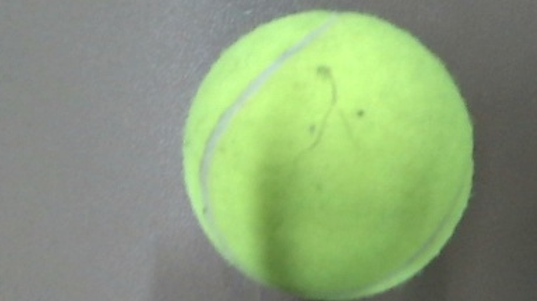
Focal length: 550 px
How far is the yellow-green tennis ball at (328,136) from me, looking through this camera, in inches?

4.0 inches

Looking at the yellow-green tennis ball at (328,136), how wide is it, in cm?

6.0 centimeters

